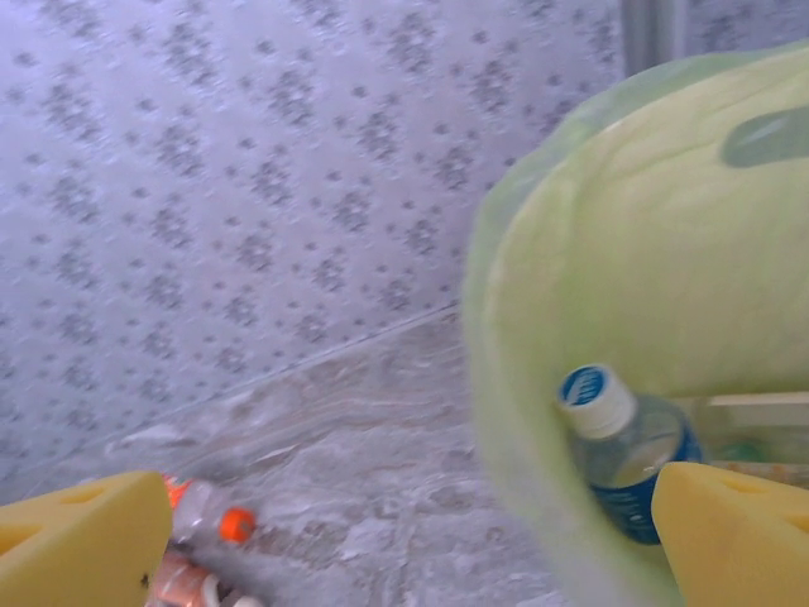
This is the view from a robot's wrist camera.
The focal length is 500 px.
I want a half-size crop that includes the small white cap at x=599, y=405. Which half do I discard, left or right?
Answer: left
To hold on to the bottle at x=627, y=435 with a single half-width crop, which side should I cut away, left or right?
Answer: left
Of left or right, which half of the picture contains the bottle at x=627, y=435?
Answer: right
